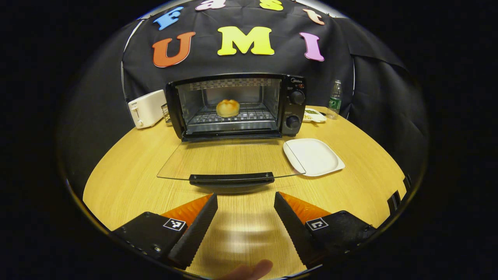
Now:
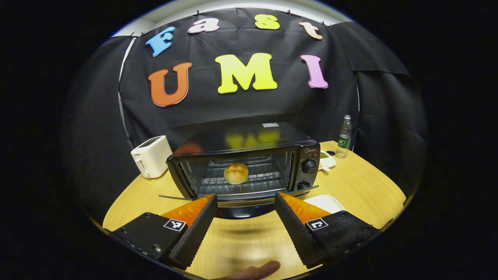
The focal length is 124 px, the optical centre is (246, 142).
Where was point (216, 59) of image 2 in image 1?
[219, 29]
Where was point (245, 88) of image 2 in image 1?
[243, 51]
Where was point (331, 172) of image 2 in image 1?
[321, 126]
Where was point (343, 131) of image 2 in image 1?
[334, 92]
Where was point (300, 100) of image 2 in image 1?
[295, 67]
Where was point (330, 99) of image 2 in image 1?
[325, 73]
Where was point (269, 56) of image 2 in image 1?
[269, 29]
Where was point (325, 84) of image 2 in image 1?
[321, 58]
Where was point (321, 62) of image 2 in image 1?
[319, 40]
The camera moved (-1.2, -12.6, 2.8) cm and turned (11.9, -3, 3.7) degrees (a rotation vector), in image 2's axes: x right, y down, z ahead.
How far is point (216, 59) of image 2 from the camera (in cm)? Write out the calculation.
In image 1: (219, 29)
Lens distortion: too large to triangulate
Depth by eye ≈ 52.1 cm
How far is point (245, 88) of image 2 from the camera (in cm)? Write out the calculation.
In image 1: (243, 51)
Lens distortion: too large to triangulate
Depth by eye ≈ 59.1 cm
